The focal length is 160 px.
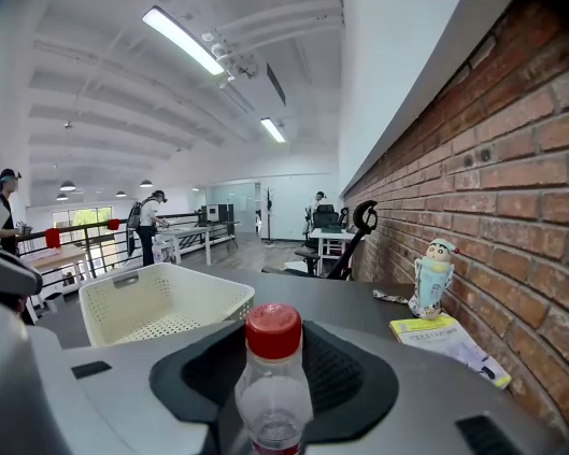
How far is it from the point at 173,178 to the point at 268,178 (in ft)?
12.739

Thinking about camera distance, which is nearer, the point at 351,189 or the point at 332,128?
the point at 351,189

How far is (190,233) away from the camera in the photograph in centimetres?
242.6

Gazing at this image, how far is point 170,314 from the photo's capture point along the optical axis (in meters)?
0.368

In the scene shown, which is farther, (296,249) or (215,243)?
(215,243)

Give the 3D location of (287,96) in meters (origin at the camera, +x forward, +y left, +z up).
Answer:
(2.650, -0.088, 2.480)

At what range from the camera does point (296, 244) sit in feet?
15.648

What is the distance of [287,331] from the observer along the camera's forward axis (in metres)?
0.082

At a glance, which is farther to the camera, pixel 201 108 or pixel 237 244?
pixel 237 244

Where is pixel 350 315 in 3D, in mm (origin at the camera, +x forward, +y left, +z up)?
(401, -187, -243)

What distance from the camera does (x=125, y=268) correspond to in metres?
2.299

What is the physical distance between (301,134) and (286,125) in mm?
726

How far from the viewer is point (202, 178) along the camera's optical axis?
5609 mm

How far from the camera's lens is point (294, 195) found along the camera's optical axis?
5032mm

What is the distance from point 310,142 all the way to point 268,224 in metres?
2.892

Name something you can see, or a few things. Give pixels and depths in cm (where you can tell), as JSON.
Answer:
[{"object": "red cap", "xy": [275, 331], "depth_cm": 8.0}, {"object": "bottle", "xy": [275, 397]}, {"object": "brick wall", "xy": [530, 184]}]

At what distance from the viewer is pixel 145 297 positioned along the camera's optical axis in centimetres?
34.6

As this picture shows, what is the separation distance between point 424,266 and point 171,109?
5035 millimetres
